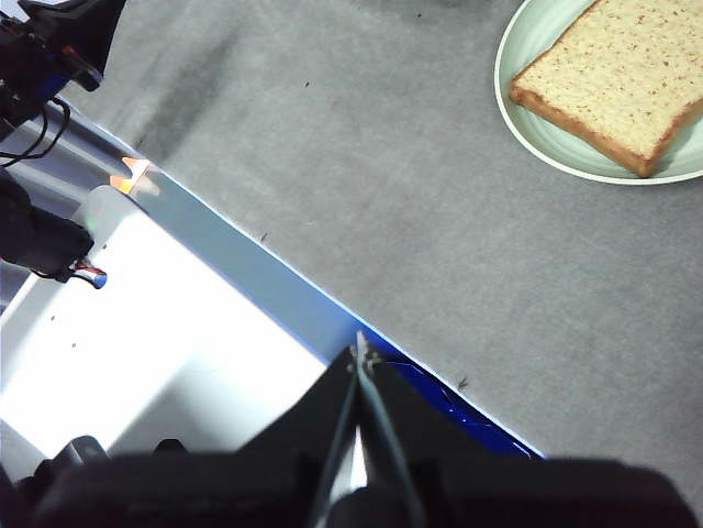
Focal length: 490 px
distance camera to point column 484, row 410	0.330 m.
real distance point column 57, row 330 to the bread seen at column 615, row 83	0.548 m.
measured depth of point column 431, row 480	0.063 m.
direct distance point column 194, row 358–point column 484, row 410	0.253 m.
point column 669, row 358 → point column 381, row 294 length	0.192 m.
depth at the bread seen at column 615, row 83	0.335 m.
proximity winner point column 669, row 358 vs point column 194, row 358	Point column 669, row 358.
